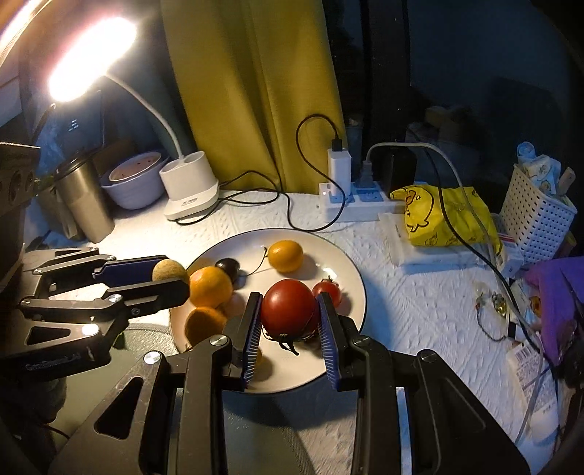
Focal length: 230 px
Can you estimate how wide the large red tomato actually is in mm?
31mm.
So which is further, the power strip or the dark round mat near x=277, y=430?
The power strip.
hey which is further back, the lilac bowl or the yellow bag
The lilac bowl.
